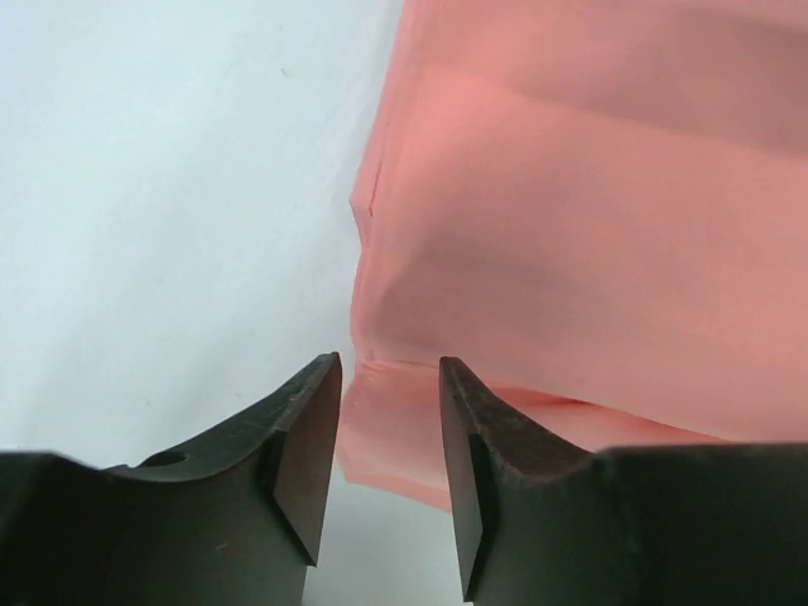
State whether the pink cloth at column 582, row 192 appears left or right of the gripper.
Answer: right
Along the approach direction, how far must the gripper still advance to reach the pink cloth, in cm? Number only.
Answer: 4.5
